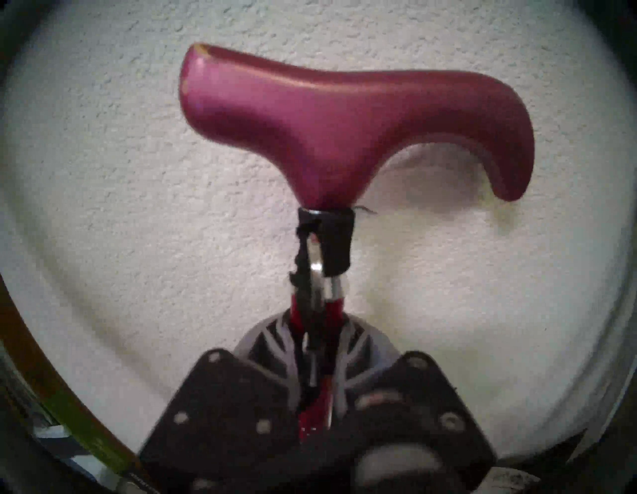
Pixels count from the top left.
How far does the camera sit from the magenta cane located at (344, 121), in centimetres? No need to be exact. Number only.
6
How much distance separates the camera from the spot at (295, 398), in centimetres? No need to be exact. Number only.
7
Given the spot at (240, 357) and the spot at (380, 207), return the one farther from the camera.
spot at (380, 207)
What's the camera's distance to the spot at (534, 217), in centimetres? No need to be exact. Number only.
11
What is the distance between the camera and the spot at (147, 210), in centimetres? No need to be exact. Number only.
12
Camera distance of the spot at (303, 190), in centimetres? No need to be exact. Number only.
7
